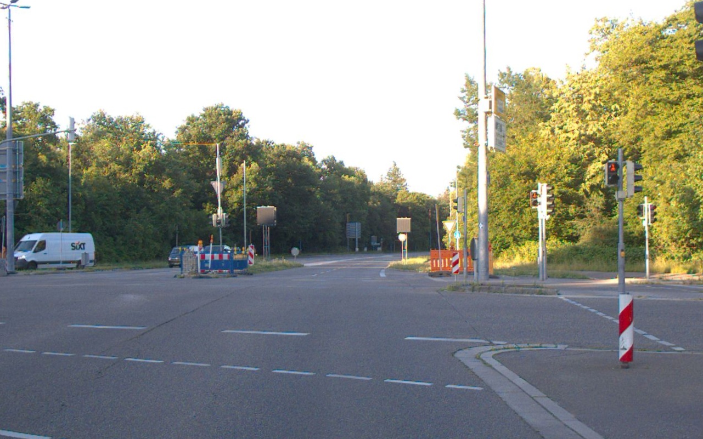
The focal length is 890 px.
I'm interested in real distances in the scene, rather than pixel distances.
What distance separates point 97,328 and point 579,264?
1462 inches

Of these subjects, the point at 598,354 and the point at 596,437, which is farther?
the point at 598,354

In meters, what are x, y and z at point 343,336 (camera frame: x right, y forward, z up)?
(-0.11, 13.46, -1.71)

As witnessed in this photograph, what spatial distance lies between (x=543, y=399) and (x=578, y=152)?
57105 millimetres

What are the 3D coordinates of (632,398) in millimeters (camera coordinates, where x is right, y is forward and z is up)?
(2640, 8291, -1606)

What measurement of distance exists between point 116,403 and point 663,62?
50.1m

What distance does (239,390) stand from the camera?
879 cm

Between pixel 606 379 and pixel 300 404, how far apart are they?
359 centimetres

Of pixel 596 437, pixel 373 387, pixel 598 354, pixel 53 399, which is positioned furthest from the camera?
pixel 598 354

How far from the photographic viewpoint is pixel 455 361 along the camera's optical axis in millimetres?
10684

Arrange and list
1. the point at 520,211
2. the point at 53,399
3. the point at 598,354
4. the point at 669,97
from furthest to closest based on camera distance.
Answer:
the point at 520,211, the point at 669,97, the point at 598,354, the point at 53,399

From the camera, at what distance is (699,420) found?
719cm

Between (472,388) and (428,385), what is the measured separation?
0.45 metres

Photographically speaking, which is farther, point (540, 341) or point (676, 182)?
point (676, 182)

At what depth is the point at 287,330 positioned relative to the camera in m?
14.3

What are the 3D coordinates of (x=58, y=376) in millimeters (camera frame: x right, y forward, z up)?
(-3197, 9661, -1641)

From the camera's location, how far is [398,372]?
32.4 ft

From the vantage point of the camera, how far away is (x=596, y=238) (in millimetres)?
54992

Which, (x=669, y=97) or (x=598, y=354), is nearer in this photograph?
(x=598, y=354)

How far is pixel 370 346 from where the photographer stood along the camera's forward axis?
12.2 meters

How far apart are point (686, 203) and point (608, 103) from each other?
1595 cm

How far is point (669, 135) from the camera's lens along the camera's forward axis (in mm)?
56879

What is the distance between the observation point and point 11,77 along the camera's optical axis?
49.5 m
